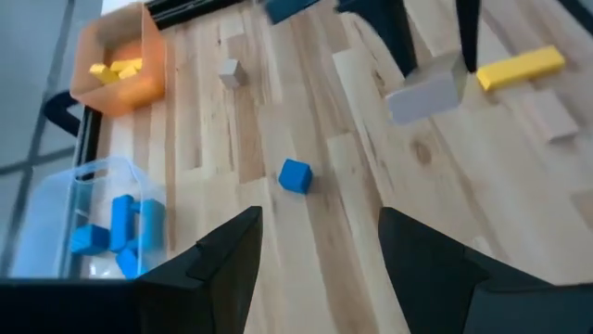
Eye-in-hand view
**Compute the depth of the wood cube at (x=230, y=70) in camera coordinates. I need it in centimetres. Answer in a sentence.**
The wood cube at (x=230, y=70) lies at roughly 45.7cm from the camera.

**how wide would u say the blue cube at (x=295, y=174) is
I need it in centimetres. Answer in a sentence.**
The blue cube at (x=295, y=174) measures 3.9cm across.

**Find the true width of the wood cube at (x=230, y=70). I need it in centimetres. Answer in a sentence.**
The real width of the wood cube at (x=230, y=70) is roughly 3.9cm.

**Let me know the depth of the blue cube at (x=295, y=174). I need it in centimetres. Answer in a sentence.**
The distance from the camera to the blue cube at (x=295, y=174) is 36.1cm.

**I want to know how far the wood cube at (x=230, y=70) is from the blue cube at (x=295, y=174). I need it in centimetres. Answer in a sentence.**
The wood cube at (x=230, y=70) and the blue cube at (x=295, y=174) are 20.9cm apart.

